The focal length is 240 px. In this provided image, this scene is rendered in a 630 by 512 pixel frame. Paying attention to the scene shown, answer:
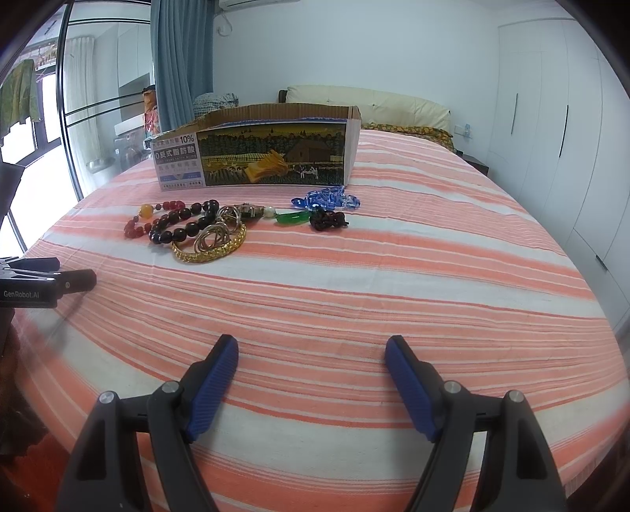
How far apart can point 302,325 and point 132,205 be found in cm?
31.4

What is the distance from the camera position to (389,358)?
106 mm

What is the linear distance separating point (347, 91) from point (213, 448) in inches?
100.63

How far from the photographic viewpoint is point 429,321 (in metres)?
0.132

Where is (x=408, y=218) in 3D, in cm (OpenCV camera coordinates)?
(9.8, -5.5, 22.7)

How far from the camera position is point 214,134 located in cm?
24.3

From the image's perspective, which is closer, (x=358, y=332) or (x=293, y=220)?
(x=358, y=332)

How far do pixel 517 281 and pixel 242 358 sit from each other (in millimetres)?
224

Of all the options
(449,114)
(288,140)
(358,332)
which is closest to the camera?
(358,332)

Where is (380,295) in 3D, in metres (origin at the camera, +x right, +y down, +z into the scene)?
(0.044, 0.015, 0.148)

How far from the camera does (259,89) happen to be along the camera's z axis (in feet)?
6.586

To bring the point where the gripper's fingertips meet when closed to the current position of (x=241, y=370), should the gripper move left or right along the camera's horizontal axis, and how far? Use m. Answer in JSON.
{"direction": "left", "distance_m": 0.035}

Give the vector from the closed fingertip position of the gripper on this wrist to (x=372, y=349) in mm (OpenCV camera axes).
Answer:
(31, 4, -10)

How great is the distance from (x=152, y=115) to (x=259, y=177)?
1.938 m

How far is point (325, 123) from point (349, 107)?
19.1 cm

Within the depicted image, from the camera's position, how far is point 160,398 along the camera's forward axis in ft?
0.201

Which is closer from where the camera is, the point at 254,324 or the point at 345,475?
the point at 345,475

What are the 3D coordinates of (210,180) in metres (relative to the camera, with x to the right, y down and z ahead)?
(-0.134, -0.123, 0.288)

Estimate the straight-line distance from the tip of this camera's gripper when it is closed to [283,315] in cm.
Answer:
2.2

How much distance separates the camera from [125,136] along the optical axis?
175.8 centimetres

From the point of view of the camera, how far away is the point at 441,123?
1.839 metres

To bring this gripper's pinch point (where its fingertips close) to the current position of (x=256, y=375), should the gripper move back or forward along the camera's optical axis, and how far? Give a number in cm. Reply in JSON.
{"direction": "back", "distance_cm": 2.2}

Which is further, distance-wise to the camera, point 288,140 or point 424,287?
point 288,140

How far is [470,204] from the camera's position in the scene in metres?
0.269

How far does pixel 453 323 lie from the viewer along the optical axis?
0.425ft

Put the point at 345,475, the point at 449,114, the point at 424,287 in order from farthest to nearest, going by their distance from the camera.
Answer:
the point at 449,114 → the point at 424,287 → the point at 345,475

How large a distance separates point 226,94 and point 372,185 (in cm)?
269.6
